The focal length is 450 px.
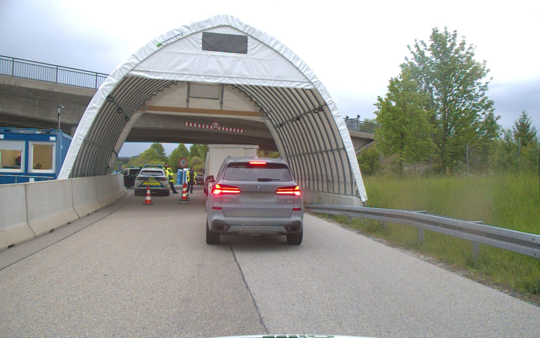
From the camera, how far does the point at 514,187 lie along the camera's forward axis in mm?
11358

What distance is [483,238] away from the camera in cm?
735

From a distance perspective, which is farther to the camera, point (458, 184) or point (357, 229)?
point (458, 184)

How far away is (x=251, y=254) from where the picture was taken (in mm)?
8253

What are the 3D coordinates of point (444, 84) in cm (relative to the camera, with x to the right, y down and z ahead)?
(1147, -526, 3066)

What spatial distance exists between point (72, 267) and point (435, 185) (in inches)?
491

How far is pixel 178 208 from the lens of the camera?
17.6 metres

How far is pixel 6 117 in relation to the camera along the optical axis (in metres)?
33.8

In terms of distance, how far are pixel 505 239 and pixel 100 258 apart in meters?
6.46

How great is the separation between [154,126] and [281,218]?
95.4 feet

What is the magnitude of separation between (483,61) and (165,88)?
22.4 metres

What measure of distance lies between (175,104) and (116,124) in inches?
178

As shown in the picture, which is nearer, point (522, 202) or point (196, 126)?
point (522, 202)

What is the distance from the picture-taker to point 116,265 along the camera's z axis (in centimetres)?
715

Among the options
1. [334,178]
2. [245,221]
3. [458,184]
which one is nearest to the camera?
[245,221]

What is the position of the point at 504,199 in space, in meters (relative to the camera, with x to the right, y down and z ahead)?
(5.64, 0.77, 11.10)

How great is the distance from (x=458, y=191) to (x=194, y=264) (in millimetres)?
9488

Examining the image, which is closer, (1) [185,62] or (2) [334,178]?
(1) [185,62]

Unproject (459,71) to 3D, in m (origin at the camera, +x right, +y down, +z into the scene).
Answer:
(13.42, -6.54, 32.92)

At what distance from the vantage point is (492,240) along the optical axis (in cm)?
716

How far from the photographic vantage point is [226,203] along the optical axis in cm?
854

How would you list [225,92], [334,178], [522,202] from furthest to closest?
1. [225,92]
2. [334,178]
3. [522,202]

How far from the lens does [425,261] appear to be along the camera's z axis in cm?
790
